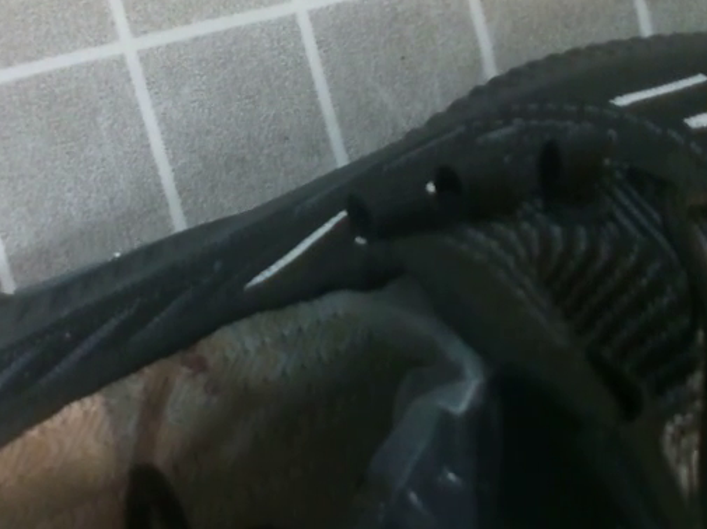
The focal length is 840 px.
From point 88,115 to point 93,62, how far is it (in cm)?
1.2

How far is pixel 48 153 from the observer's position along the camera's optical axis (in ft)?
0.597

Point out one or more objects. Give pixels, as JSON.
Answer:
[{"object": "shoe", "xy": [158, 287]}]

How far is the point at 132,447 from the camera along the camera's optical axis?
6.55 inches

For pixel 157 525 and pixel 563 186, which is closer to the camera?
pixel 563 186

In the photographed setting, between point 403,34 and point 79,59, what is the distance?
0.073 m

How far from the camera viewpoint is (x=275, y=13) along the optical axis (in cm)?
19.1

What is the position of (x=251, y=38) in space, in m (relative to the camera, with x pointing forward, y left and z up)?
(0.190, 0.023, 0.051)

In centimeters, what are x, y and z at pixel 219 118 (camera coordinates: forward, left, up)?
(18.9, 3.0, 3.3)

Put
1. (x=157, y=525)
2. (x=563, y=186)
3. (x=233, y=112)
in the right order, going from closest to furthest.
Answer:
1. (x=563, y=186)
2. (x=157, y=525)
3. (x=233, y=112)

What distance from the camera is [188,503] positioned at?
167 mm

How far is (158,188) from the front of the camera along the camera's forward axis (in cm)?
18.6

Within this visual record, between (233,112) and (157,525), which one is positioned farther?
(233,112)

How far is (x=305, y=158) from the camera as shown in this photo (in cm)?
19.2

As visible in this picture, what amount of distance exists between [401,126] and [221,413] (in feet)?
0.255

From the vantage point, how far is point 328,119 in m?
0.193

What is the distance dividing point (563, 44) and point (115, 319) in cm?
12.4

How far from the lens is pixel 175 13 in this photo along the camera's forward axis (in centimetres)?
18.7
